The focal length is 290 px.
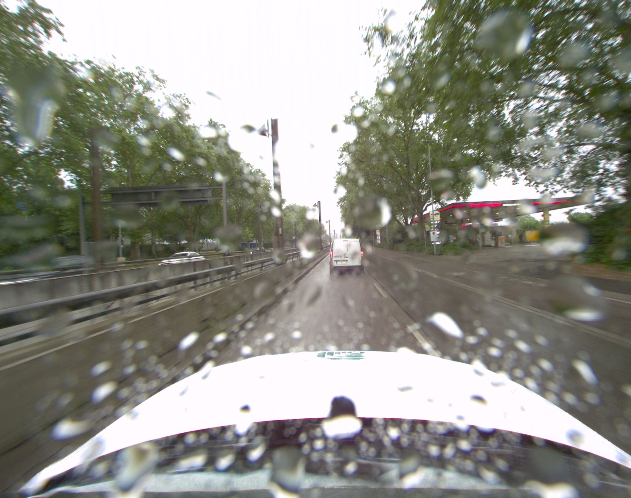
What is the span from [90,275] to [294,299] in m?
9.38

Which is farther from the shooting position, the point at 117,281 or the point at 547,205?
the point at 547,205

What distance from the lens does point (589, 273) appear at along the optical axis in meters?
10.1

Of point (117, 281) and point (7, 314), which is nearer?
point (7, 314)

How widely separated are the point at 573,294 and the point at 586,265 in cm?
716

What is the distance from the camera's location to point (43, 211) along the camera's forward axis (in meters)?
38.0

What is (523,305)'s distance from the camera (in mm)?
6372

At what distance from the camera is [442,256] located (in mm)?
23451

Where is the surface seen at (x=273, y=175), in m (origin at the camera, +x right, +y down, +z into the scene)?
(-1.68, -3.05, 12.24)

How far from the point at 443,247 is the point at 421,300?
20277 millimetres

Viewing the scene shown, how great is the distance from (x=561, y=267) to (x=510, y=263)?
3.04 meters

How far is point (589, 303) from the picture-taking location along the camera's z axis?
5.99 meters

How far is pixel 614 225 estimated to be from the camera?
12994mm

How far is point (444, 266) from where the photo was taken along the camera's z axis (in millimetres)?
16061

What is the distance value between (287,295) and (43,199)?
4412cm

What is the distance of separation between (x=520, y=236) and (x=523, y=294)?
1746 inches

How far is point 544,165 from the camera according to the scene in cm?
2662

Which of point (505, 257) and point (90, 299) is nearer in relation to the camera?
point (90, 299)

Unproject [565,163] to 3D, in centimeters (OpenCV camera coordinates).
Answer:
(2209, -741, 2369)

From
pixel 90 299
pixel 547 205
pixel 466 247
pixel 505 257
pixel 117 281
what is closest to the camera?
pixel 90 299

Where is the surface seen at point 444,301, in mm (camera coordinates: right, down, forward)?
(3304, 1311, 7164)

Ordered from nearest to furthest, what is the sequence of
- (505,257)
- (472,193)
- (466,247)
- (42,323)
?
(42,323), (505,257), (466,247), (472,193)

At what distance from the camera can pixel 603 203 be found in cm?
1660
